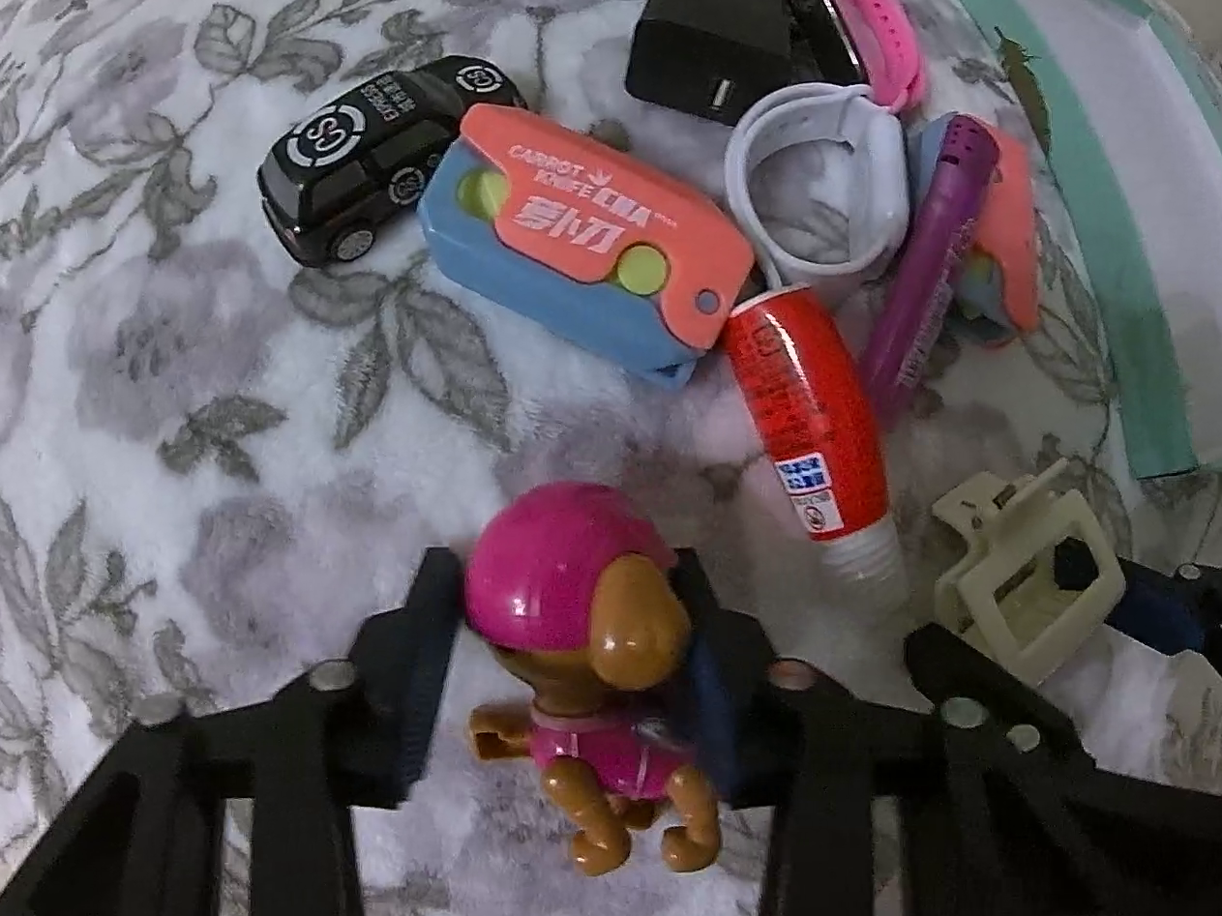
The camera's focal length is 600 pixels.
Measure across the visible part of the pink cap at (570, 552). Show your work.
Physical span ≈ 3.3 cm
Endpoints: (482, 635), (627, 500)
Apparent span = sqrt((627 - 482)^2 + (635 - 500)^2) = 198 px
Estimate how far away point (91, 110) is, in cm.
15.3
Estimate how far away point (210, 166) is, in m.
0.145
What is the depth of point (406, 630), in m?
0.086
